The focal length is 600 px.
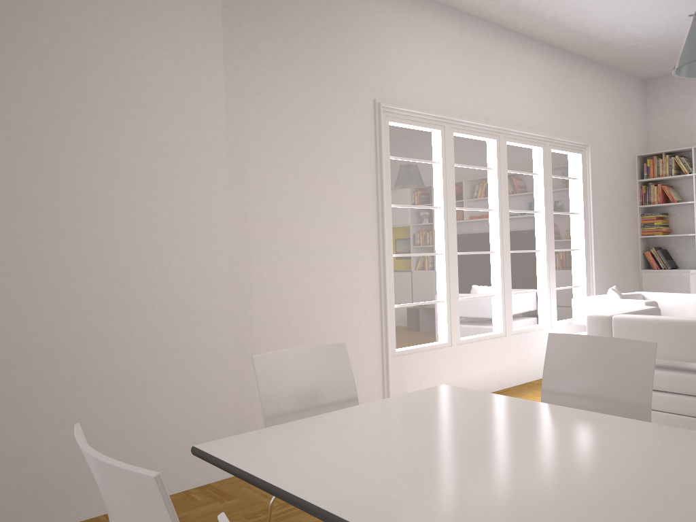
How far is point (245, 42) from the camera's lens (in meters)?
3.98

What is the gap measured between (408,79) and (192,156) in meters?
2.21

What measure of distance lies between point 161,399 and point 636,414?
2.39 meters

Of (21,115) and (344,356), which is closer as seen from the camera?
(344,356)

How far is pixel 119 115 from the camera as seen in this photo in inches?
128

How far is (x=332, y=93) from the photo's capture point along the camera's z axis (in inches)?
175

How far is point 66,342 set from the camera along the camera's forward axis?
304 centimetres

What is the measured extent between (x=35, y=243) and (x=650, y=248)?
24.0 ft

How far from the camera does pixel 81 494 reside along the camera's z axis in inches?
121

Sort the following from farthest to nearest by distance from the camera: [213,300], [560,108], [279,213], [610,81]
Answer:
[610,81], [560,108], [279,213], [213,300]

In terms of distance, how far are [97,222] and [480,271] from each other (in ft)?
11.7

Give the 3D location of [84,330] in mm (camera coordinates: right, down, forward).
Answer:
(-1353, 423, 3097)

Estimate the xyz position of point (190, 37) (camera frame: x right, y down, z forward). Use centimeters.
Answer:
(-92, -123, 353)

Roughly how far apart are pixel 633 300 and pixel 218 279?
3691 mm

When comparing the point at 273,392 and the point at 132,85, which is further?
the point at 132,85

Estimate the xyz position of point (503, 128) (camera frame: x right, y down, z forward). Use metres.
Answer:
(1.49, -1.15, 5.78)

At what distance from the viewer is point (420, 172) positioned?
5.12 m

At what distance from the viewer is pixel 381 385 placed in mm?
4685

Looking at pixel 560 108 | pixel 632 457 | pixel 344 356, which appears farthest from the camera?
pixel 560 108

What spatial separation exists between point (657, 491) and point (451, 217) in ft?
13.0

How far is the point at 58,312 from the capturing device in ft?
9.91

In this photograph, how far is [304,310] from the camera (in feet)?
13.9

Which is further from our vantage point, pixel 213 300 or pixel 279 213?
pixel 279 213
